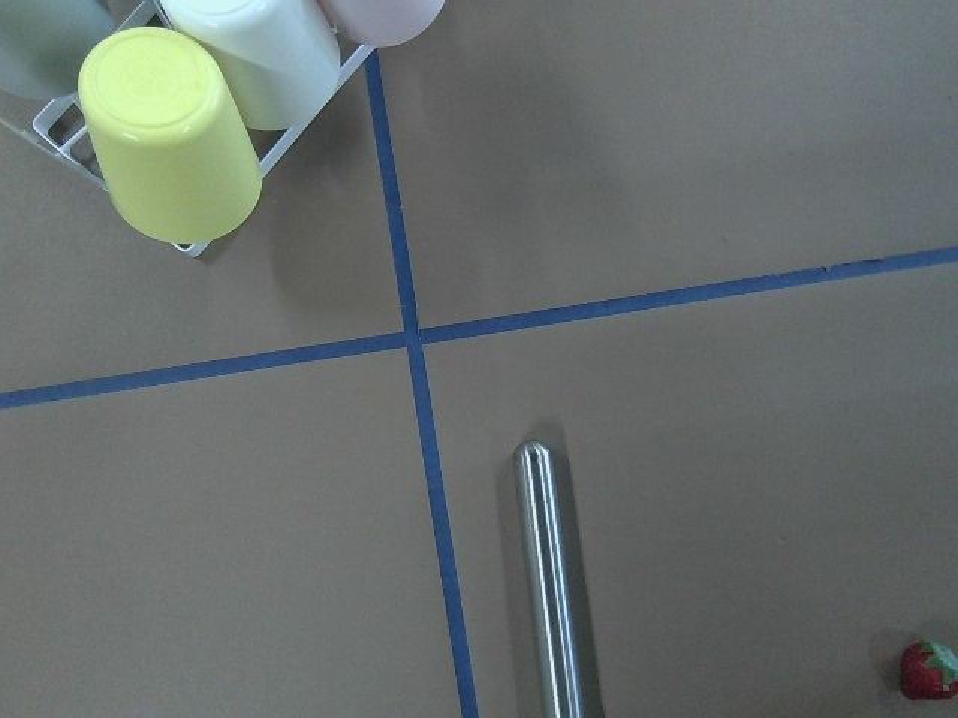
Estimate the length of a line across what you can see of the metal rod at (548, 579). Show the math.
Actual size ≈ 2.1 cm
Endpoints: (530, 582), (566, 578)
Size in the image = sqrt((566 - 530)^2 + (582 - 578)^2) = 36 px
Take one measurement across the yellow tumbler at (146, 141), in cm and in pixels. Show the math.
Actual size ≈ 6.4 cm
Endpoints: (97, 158), (238, 112)
Size in the image = sqrt((238 - 97)^2 + (158 - 112)^2) = 148 px
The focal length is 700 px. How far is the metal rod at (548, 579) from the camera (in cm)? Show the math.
Depth = focal length * actual size / size in the image = 700 * 2.1 / 36 = 40.8 cm
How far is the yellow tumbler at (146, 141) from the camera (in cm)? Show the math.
Depth = focal length * actual size / size in the image = 700 * 6.4 / 148 = 30.3 cm
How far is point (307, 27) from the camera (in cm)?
32.4
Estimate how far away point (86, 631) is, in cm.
41.8
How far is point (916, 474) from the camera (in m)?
0.430
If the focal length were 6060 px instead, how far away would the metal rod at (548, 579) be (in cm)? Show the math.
Depth = focal length * actual size / size in the image = 6060 * 2.1 / 36 = 353.5 cm
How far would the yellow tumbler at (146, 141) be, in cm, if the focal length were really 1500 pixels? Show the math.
Depth = focal length * actual size / size in the image = 1500 * 6.4 / 148 = 64.9 cm
